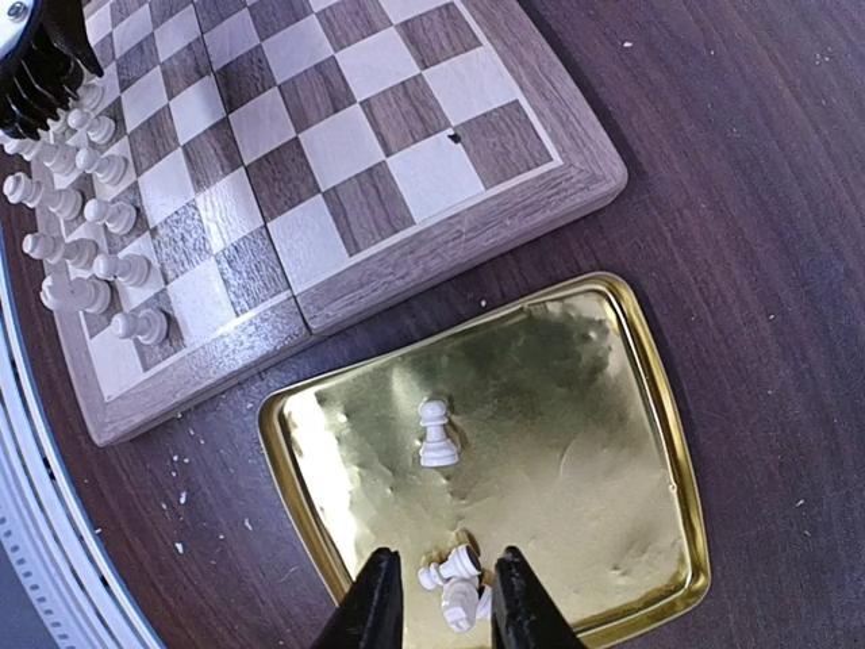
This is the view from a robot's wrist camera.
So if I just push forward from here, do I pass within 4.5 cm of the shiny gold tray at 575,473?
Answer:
no
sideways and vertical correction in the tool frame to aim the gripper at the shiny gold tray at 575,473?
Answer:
right by 2.3 in / down by 2.1 in
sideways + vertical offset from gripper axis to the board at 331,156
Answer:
left by 1.8 in / up by 3.1 in
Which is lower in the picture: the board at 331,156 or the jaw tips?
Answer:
the jaw tips
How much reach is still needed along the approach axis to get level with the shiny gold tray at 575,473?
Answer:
roughly 3.4 in
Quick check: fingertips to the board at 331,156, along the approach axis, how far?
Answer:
roughly 5.1 in
